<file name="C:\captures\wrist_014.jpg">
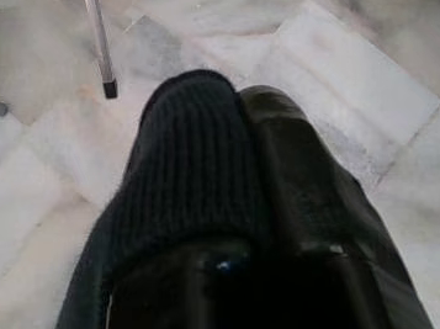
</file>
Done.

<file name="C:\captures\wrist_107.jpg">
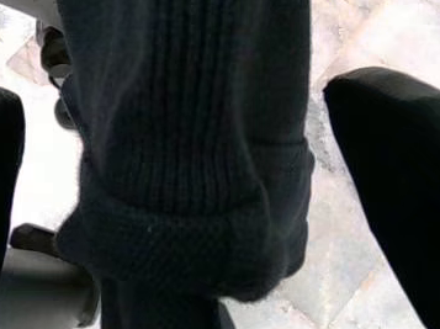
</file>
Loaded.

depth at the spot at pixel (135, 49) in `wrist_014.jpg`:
35.6in.
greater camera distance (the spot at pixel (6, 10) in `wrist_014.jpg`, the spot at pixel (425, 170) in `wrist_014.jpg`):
The spot at pixel (6, 10) in `wrist_014.jpg`.
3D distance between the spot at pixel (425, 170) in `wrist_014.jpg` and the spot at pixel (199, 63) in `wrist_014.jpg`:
15.8in.
